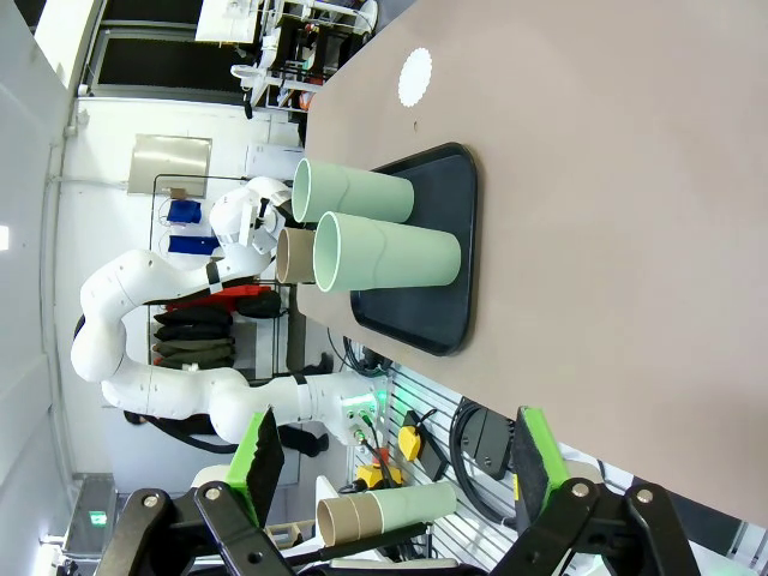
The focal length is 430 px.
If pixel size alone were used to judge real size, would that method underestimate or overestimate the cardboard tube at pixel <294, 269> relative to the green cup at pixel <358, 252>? underestimate
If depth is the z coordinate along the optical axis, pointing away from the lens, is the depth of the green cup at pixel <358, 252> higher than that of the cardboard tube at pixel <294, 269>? no
